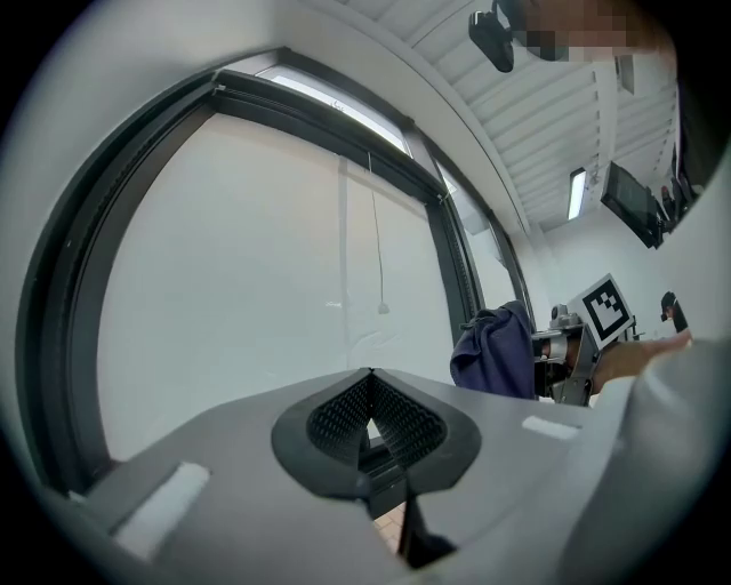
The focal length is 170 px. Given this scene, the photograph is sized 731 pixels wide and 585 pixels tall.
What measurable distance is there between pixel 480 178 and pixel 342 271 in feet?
6.377

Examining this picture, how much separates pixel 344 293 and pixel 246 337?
0.185 m

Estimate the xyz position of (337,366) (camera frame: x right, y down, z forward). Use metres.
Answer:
(-0.053, 0.132, 0.274)

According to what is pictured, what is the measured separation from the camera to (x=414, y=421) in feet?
0.220

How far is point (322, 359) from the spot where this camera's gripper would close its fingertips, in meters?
0.186

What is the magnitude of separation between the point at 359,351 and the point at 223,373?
0.722 feet

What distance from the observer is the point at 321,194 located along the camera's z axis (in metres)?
0.373

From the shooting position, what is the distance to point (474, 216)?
174.6 centimetres

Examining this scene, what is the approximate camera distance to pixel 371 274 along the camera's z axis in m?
0.389

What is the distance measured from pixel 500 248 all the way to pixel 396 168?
2099 millimetres

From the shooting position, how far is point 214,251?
210 mm

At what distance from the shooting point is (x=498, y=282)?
120.9 centimetres

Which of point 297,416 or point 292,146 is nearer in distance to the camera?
point 297,416

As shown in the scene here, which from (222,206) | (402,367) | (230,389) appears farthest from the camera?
(402,367)

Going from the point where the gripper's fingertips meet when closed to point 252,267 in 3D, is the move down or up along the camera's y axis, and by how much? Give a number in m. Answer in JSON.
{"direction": "up", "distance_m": 0.085}

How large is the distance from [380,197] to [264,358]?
52.9 centimetres

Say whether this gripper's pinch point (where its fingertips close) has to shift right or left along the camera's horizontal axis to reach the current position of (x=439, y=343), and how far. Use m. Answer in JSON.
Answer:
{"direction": "right", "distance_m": 0.194}

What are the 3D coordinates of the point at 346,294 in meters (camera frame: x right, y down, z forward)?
(-0.043, 0.012, 0.332)

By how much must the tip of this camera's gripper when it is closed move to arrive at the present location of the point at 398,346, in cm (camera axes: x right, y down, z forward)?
(5.7, 7.7, 25.8)

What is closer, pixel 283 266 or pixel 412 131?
pixel 283 266

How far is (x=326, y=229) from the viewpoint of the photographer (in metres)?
0.351

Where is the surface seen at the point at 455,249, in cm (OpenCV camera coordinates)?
(30.7, -13.7, 57.0)

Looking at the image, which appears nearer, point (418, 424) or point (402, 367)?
point (418, 424)

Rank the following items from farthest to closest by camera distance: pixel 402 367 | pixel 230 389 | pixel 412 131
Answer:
pixel 412 131 > pixel 402 367 > pixel 230 389

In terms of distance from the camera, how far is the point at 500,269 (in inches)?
54.25

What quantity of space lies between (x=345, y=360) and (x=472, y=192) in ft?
6.866

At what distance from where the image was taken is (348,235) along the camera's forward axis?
38.4 cm
